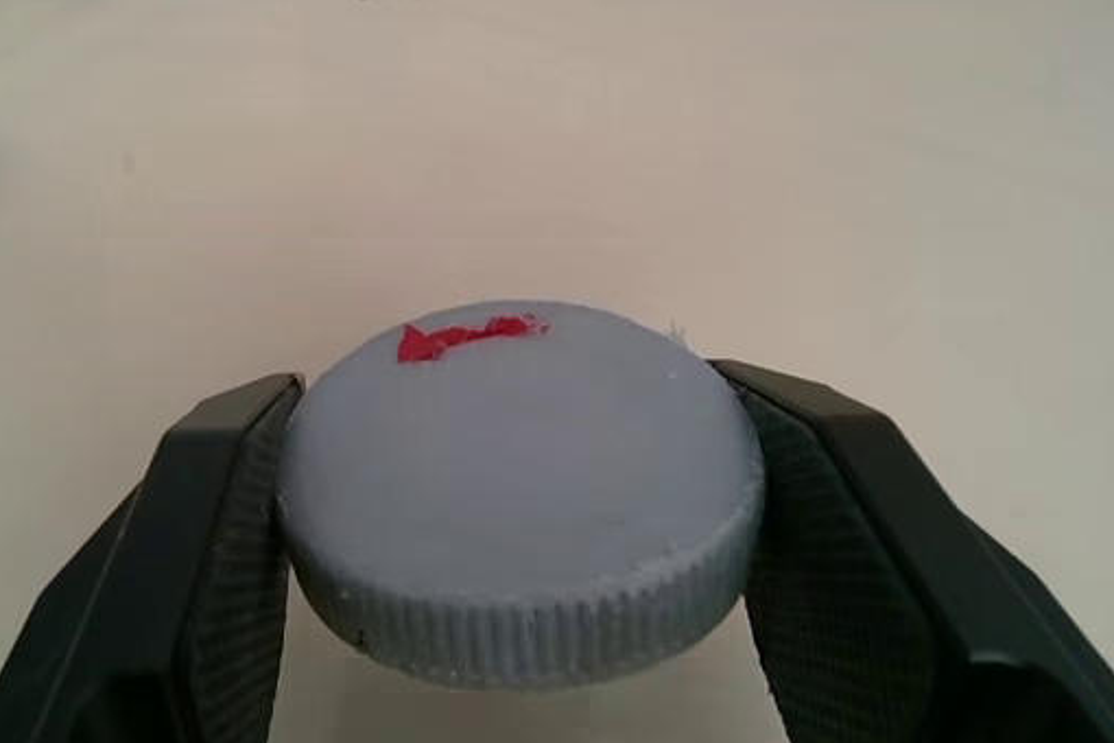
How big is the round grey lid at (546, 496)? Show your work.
True size ≈ 4.4 cm
Edge pixels: (278, 496), (763, 496)
Size in the image = 763 - 278 = 485 px
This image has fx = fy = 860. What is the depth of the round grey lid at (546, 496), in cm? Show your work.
Distance = focal length · true size / size in the image = 860 · 4.4 / 485 = 7.8 cm
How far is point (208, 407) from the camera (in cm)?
8.7
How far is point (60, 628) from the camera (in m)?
0.062
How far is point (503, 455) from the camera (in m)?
0.079
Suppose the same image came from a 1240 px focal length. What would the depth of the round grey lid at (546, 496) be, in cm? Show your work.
Distance = focal length · true size / size in the image = 1240 · 4.4 / 485 = 11.2 cm
